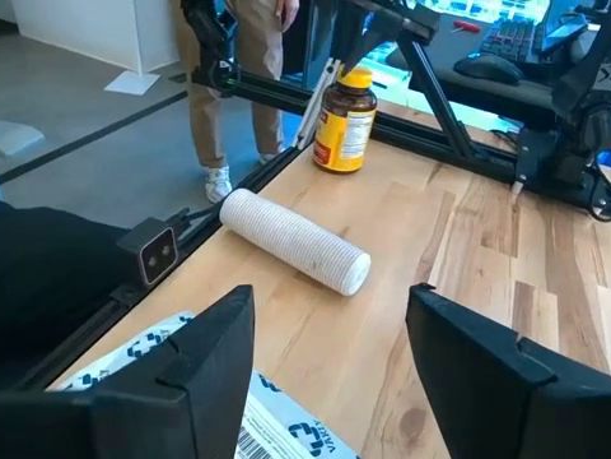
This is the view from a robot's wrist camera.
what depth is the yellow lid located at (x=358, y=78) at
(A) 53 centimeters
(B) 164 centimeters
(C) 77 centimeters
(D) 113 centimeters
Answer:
A
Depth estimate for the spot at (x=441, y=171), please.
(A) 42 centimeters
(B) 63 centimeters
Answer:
B
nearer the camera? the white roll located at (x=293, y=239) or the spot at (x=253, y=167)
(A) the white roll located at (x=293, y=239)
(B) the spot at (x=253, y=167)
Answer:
A
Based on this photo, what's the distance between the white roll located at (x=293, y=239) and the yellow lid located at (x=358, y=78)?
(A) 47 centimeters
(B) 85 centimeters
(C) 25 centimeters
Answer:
C
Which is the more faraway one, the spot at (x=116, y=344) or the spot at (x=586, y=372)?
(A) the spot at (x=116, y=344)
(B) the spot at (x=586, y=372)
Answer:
A
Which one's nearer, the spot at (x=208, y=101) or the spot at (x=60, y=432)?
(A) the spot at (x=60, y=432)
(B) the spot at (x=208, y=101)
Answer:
A
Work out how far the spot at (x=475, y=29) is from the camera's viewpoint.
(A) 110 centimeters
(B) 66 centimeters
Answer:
A
